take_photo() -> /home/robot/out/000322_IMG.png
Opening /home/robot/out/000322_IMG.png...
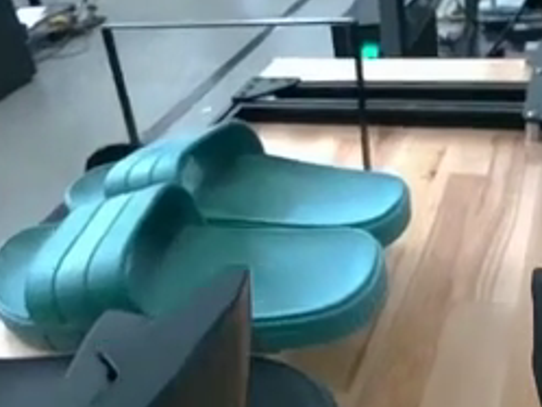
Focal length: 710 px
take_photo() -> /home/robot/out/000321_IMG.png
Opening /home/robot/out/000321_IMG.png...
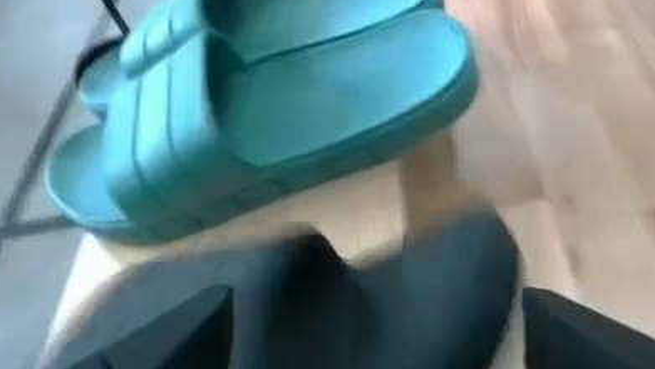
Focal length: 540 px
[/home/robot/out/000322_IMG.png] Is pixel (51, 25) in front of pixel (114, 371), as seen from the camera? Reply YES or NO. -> NO
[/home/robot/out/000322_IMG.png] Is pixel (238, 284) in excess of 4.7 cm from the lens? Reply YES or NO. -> YES
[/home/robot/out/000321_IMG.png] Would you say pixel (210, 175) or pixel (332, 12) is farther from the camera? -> pixel (332, 12)
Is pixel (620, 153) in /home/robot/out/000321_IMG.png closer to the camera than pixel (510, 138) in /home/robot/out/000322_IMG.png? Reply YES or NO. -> YES
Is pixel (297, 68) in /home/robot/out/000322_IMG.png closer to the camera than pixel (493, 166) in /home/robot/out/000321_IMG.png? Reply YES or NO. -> NO
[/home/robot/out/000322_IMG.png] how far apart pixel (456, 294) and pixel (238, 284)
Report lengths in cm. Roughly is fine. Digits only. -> 43
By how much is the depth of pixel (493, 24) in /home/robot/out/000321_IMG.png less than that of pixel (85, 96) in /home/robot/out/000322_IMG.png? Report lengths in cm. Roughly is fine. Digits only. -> 314
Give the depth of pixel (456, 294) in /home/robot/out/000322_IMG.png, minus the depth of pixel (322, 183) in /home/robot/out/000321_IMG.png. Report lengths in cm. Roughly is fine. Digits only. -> 20
